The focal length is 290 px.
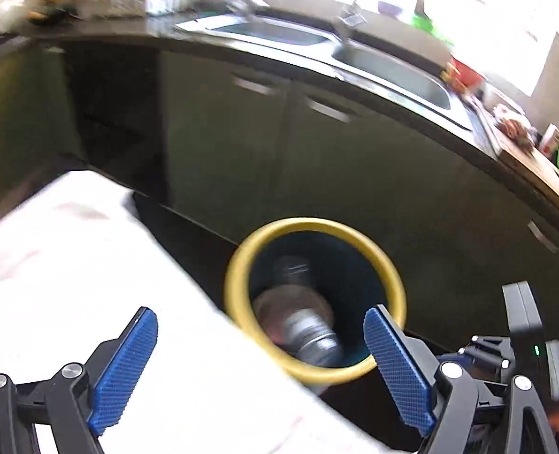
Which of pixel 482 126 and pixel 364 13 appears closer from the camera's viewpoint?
pixel 482 126

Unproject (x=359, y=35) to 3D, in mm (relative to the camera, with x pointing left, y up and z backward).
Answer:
(-306, 704, -866)

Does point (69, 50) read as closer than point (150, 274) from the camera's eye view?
No

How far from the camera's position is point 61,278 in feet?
0.794

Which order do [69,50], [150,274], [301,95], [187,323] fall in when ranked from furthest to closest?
[69,50] > [301,95] > [150,274] > [187,323]

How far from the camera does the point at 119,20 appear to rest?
0.792m

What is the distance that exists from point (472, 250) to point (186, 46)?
0.896 m

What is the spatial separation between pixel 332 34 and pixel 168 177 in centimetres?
79.9

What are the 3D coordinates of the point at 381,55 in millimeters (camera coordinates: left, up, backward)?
(-344, 559, -783)

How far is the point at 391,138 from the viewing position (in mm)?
561

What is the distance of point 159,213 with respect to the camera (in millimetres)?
1146

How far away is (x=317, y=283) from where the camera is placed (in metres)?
0.484

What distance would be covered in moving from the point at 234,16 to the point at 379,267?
1015 mm

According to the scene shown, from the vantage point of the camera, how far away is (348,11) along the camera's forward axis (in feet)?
2.351

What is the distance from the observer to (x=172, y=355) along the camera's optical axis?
0.226 metres

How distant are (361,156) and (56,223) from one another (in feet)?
1.943

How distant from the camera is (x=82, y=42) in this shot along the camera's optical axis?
2.258 feet

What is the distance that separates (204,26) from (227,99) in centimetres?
30.5

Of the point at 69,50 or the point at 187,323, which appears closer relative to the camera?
the point at 187,323

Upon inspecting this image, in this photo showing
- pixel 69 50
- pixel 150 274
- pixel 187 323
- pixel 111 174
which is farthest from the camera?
pixel 111 174

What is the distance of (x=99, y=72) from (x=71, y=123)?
45.8 centimetres

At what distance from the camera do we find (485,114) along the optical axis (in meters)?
0.619

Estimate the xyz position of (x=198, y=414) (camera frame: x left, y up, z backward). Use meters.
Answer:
(0.065, -0.157, -0.198)
